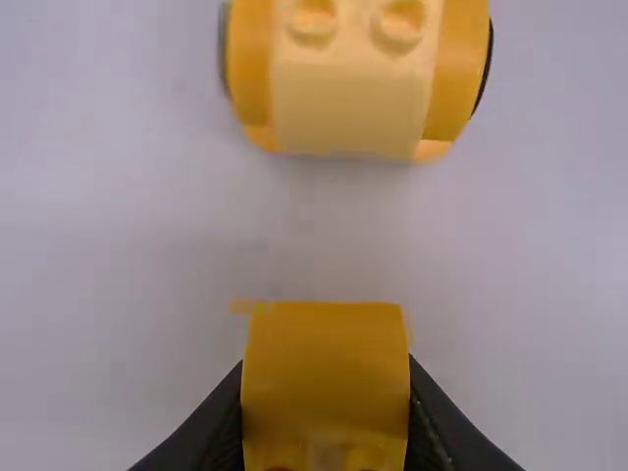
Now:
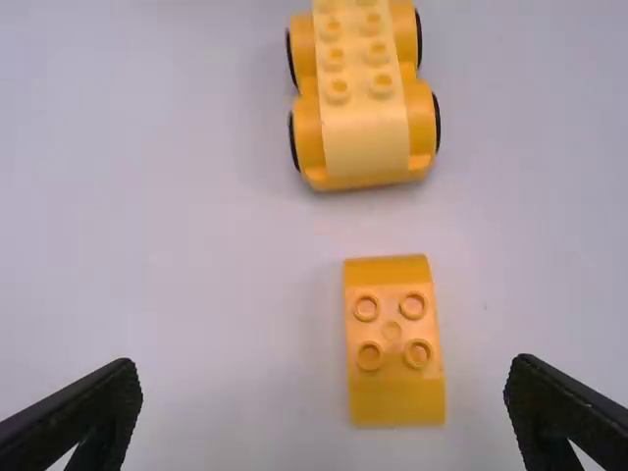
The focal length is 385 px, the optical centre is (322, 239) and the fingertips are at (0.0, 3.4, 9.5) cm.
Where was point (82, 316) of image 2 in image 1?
out of view
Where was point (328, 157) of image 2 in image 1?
[278, 119]
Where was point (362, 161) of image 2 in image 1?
[336, 133]
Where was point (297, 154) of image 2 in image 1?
[230, 83]
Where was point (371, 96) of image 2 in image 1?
[373, 39]
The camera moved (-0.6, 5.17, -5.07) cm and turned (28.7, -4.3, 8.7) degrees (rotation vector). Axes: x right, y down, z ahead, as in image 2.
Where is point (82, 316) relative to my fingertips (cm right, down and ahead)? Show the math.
In image 1: out of view, so can't triangulate
Depth ≈ 16.9 cm
Right of the camera ≈ -10.7 cm
Down from the camera ≈ 3.4 cm
Offset = (right, down, depth) - fingertips = (-10.7, 3.4, 16.9) - (0.0, 3.4, 9.5) = (-10.7, 0.0, 7.4) cm
Between the fingers? no
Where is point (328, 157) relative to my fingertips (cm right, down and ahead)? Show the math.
In image 1: (278, 119)
Lens distortion: small
Without the rotation = (278, 119) rotated by (-28.7, 4.3, -8.7) degrees = (306, 322)
Disparity in y = 322 - 157 = 165 px
Pixels from centre = 322 - 239 = 83 px
Depth = (focal length * move down - pixels from centre * move ahead) / disparity = (385 * 5.17 - 83 * (-5.07)) / 165 = (1990.45 - (-420.81)) / 165 = 2411.26 / 165 = 14.6 cm
Right of the camera = (x - centre x) * depth / focal length = (328 - 322) * 14.6 / 385 = 0.2 cm
Down from the camera = (y - centre y) * depth / focal length = (157 - 239) * 14.6 / 385 = -3.1 cm
Offset = (right, down, depth) - fingertips = (0.2, -3.1, 14.6) - (0.0, 3.4, 9.5) = (0.2, -6.5, 5.1) cm
Between the fingers? no
